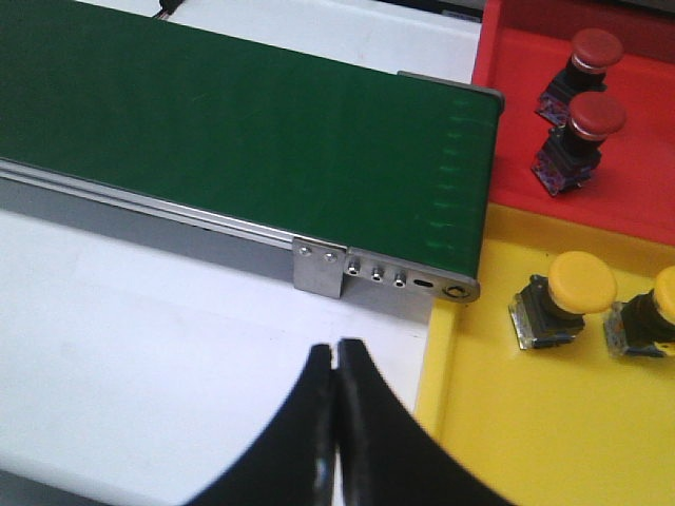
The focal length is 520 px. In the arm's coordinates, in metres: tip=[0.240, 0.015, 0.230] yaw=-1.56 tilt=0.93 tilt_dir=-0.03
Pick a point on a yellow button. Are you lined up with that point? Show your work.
Yellow button: at (582, 284)
Going straight down, the gripper lands at: (325, 500)
Gap right in the image ≈ 0.139 m
Gap up in the image ≈ 0.099 m
Image right, in the arm's axes = (cos(yaw), sin(yaw)) = (cos(-1.56), sin(-1.56)) = (0.011, -1.000)
Image up, in the arm's axes = (-sin(yaw), cos(yaw)) = (1.000, 0.011)
Move = gap right × image right + gap up × image up = 0.139 × (0.011, -1.000) + 0.099 × (1.000, 0.011) = (0.101, -0.138) m
Goal = tip + move = (0.240, 0.015) + (0.101, -0.138) = (0.341, -0.123) m
Distance to move = √(0.101² + (-0.138)²) = 0.171 m
Lined up (within 0.02 m)? 0.171 ≥ 0.02, so no
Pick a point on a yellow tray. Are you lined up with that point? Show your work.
Yellow tray: at (567, 424)
Going straight down, the gripper lands at: (325, 500)
Gap right in the image ≈ 0.148 m
Gap up in the image ≈ 0.041 m
Image right, in the arm's axes = (cos(yaw), sin(yaw)) = (cos(-1.56), sin(-1.56)) = (0.011, -1.000)
Image up, in the arm's axes = (-sin(yaw), cos(yaw)) = (1.000, 0.011)
Move = gap right × image right + gap up × image up = 0.148 × (0.011, -1.000) + 0.041 × (1.000, 0.011) = (0.043, -0.148) m
Goal = tip + move = (0.240, 0.015) + (0.043, -0.148) = (0.283, -0.133) m
Distance to move = √(0.043² + (-0.148)²) = 0.154 m
Lined up (within 0.02 m)? 0.154 ≥ 0.02, so no
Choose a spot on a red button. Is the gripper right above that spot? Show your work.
Red button: at (596, 46)
Going straight down, the gripper lands at: (325, 500)
Gap right in the image ≈ 0.196 m
Gap up in the image ≈ 0.290 m
Image right, in the arm's axes = (cos(yaw), sin(yaw)) = (cos(-1.56), sin(-1.56)) = (0.011, -1.000)
Image up, in the arm's axes = (-sin(yaw), cos(yaw)) = (1.000, 0.011)
Move = gap right × image right + gap up × image up = 0.196 × (0.011, -1.000) + 0.290 × (1.000, 0.011) = (0.292, -0.193) m
Goal = tip + move = (0.240, 0.015) + (0.292, -0.193) = (0.532, -0.178) m
Distance to move = √(0.292² + (-0.193)²) = 0.350 m
Lined up (within 0.02 m)? 0.350 ≥ 0.02, so no
